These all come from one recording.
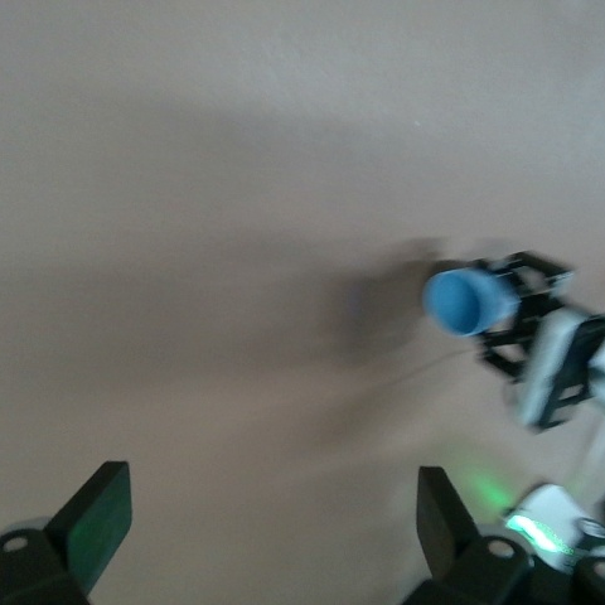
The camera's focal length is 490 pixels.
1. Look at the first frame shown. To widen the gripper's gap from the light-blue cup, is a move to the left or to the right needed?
Left.
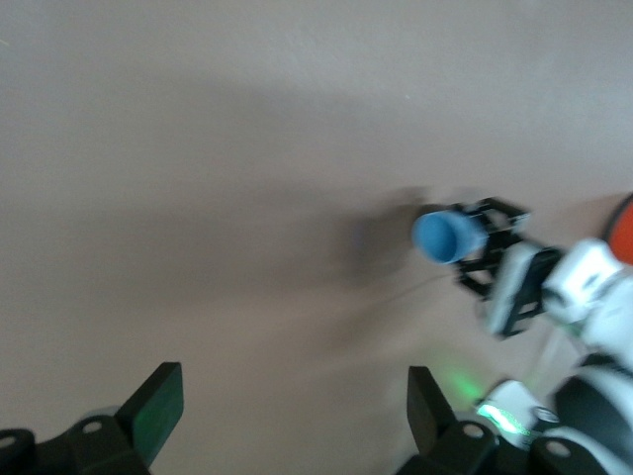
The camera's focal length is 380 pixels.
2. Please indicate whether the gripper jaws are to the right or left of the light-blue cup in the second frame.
Left.
